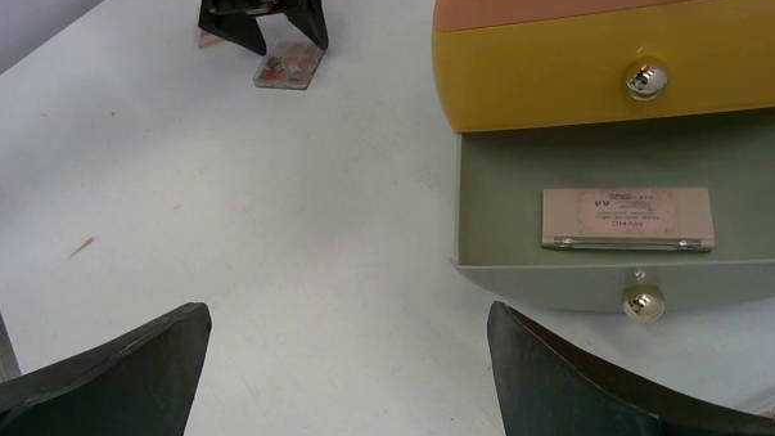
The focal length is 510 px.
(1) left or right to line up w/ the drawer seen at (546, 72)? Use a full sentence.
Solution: The drawer seen at (546, 72) is positioned to the gripper's right.
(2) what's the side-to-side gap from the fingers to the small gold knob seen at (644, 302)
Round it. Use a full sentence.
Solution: Centering the tool tip on the small gold knob seen at (644, 302) calls for a sideways translation of 0.16 m to the right.
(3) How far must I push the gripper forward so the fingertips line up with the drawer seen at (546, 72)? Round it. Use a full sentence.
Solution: Moving straight along its axis, the tool tip reaches the level of the drawer seen at (546, 72) after 0.18 m.
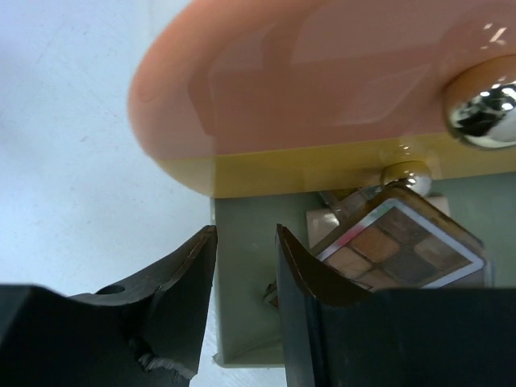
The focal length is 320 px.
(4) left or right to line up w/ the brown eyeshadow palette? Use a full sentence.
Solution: The brown eyeshadow palette is positioned to the gripper's right.
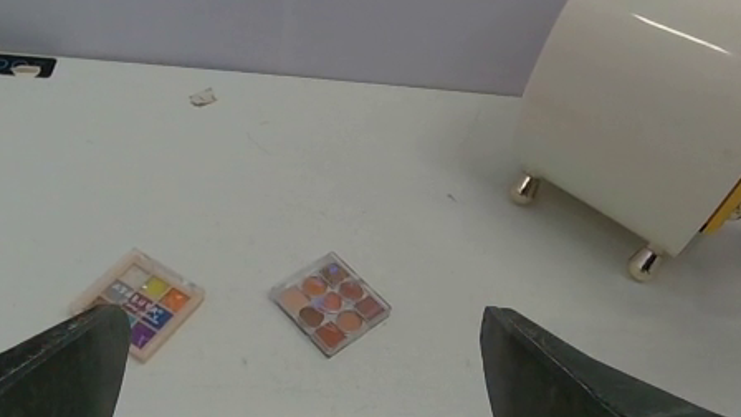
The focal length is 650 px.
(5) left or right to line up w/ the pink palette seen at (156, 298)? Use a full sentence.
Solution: The pink palette seen at (156, 298) is positioned to the gripper's left.
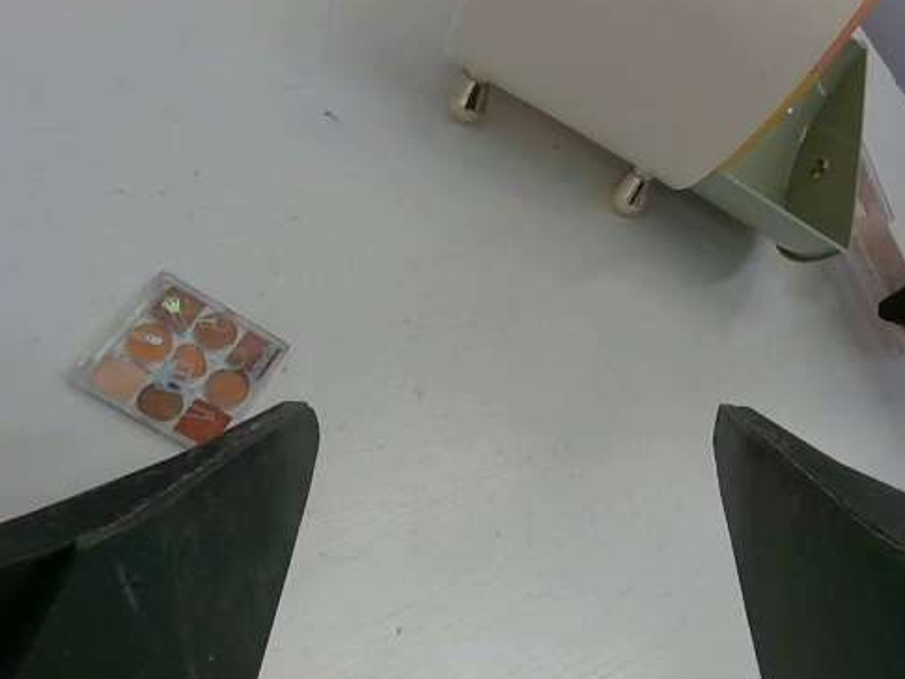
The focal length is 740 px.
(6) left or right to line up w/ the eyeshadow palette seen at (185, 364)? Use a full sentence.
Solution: The eyeshadow palette seen at (185, 364) is positioned to the gripper's left.
